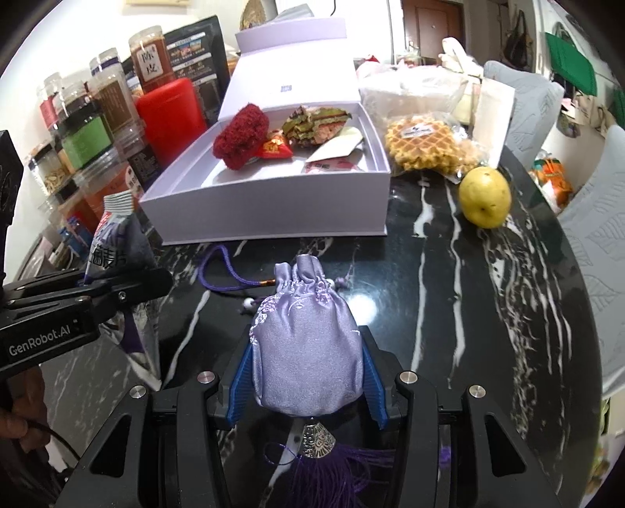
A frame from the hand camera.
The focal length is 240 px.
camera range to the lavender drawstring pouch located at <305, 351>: 90 millimetres
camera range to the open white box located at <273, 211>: 181 millimetres
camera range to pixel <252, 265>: 188 millimetres
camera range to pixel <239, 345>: 96 millimetres
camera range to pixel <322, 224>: 187 millimetres
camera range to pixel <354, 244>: 188 millimetres
